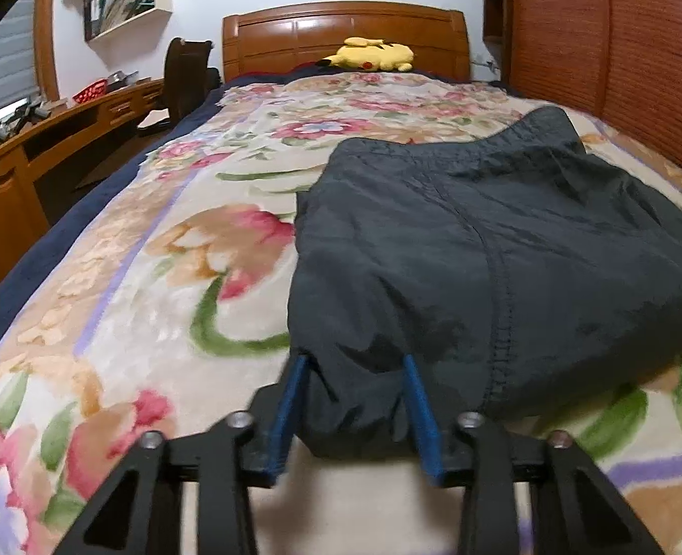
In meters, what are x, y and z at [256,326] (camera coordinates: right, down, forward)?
(-0.054, 0.031, 0.191)

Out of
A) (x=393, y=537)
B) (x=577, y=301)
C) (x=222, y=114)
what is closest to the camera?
(x=393, y=537)

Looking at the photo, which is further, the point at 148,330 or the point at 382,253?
the point at 148,330

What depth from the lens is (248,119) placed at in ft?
2.473

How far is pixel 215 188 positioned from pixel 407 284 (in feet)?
1.080

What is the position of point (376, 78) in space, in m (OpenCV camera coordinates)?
(0.154, -0.953, 1.254)

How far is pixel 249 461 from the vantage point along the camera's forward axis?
0.063 meters

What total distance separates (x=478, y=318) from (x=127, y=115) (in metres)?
1.713

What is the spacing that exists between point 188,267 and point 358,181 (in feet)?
0.515

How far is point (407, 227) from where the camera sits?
0.537ft

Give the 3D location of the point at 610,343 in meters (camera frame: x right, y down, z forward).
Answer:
(0.122, 0.030, 0.098)

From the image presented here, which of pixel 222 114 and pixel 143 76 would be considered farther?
pixel 143 76

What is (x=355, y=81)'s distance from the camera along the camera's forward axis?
1230 millimetres

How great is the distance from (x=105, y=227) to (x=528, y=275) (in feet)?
1.519

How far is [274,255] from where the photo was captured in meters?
0.247

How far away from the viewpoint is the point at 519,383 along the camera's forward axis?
0.104 m

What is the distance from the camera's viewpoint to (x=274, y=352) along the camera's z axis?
0.174 metres

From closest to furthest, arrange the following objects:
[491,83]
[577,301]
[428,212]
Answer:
[577,301] < [428,212] < [491,83]

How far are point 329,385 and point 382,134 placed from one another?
510 millimetres

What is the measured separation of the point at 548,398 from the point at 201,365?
183 millimetres

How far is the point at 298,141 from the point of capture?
502 mm

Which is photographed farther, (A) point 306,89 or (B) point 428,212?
(A) point 306,89

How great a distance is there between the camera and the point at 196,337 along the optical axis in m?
0.184
